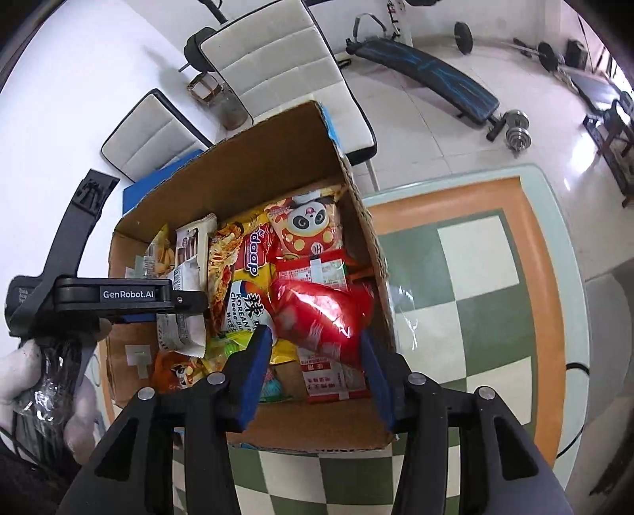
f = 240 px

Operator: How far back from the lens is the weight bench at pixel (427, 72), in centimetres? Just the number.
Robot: 101.5
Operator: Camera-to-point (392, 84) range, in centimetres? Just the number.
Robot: 130.9
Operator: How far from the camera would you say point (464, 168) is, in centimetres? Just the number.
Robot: 101.0
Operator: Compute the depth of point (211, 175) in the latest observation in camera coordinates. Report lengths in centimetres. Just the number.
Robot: 25.8
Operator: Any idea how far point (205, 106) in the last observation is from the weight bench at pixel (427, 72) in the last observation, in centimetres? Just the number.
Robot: 160.3
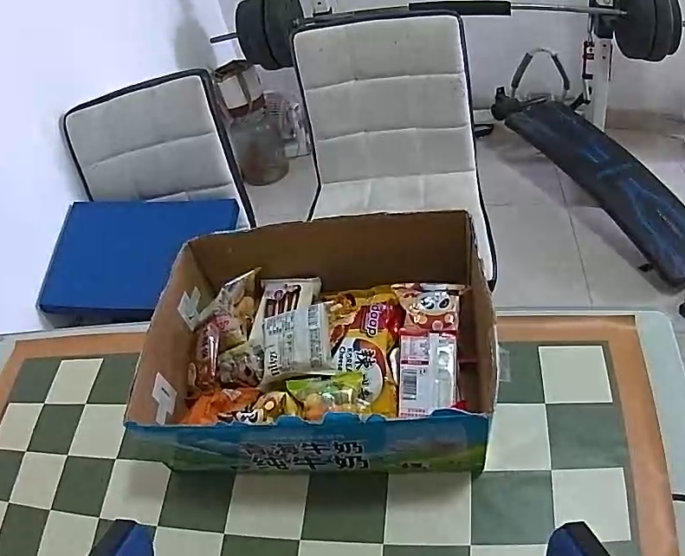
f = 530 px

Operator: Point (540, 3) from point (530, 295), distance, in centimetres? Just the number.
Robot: 132.5
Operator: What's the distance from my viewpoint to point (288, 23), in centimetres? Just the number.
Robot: 184.7
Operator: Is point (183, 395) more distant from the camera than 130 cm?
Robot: No.
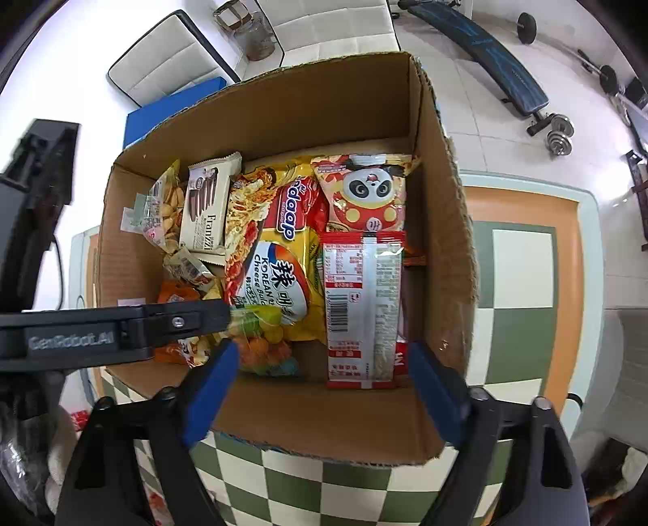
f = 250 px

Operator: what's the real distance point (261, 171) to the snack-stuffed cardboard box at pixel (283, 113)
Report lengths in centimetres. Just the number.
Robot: 7.4
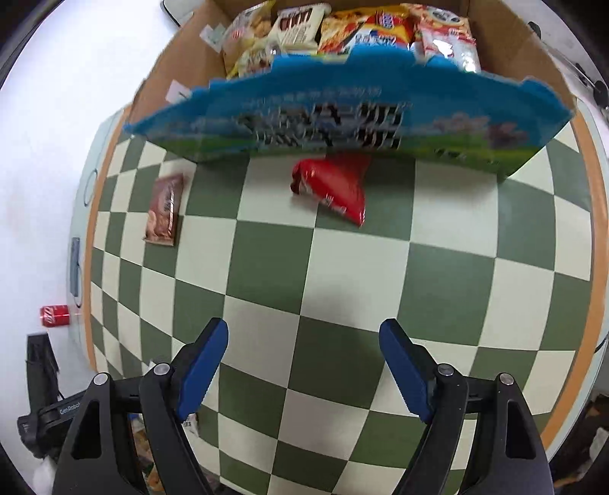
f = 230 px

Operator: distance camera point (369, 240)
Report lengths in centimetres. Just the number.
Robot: 20.1
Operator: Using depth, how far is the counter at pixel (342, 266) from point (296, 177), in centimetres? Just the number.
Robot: 8.7
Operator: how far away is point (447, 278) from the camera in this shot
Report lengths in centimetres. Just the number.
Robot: 17.7
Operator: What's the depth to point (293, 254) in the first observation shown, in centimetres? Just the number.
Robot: 24.0
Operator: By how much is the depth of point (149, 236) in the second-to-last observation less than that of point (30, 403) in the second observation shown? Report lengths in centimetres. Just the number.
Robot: 46.4
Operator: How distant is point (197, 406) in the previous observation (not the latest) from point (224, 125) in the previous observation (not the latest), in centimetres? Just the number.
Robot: 24.5
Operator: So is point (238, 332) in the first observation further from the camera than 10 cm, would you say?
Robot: Yes.
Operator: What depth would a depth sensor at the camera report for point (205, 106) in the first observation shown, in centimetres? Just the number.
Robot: 145.8
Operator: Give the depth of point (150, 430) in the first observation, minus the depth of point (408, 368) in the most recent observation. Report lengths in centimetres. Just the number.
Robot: -2.3
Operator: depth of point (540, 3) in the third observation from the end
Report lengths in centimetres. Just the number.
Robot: 200.2
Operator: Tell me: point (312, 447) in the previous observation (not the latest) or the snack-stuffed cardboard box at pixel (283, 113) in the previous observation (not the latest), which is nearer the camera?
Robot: point (312, 447) in the previous observation (not the latest)
